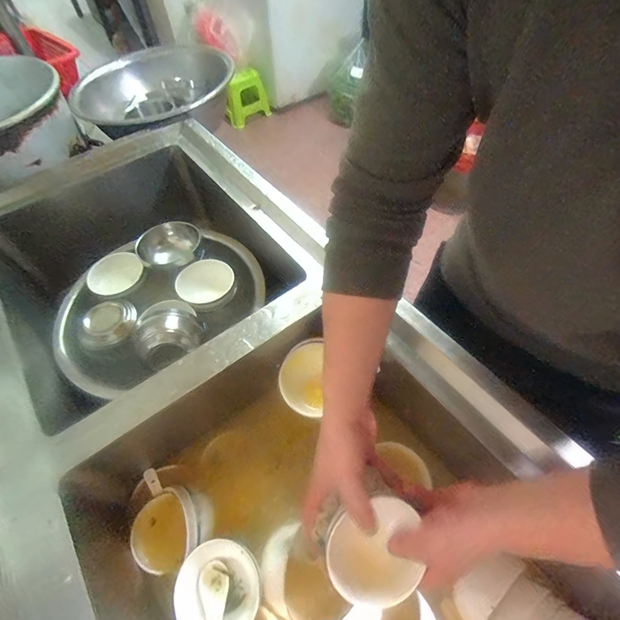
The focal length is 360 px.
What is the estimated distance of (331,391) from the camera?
1.295 feet

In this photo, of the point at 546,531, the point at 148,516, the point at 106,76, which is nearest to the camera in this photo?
the point at 546,531

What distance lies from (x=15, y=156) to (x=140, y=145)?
9.49 inches

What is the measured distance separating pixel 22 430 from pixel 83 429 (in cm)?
9.8

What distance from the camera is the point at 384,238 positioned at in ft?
1.261

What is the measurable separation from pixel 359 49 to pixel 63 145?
6.341ft

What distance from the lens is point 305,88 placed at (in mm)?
2526

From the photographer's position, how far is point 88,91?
0.940 meters

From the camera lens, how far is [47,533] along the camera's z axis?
0.388 meters

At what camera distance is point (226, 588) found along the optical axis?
47.2cm

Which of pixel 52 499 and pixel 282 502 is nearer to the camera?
pixel 52 499

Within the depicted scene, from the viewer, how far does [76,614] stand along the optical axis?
13.97 inches

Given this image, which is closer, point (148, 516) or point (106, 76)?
point (148, 516)

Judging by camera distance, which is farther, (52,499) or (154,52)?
(154,52)

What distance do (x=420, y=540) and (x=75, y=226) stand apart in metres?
0.860

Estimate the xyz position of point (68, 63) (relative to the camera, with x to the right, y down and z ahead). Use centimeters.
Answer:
(-71.5, -73.0, 105.1)

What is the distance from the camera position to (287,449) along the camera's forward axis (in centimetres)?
58.1

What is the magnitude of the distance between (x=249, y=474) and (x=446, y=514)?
0.303m

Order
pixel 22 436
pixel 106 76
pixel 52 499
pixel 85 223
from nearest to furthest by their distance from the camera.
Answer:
1. pixel 52 499
2. pixel 22 436
3. pixel 85 223
4. pixel 106 76

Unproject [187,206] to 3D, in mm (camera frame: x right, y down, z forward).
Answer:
(-303, -258, 883)

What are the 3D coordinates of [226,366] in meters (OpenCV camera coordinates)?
(-0.114, 0.077, 0.483)

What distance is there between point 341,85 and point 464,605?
2.494 meters

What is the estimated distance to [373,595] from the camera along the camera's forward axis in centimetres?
37.1
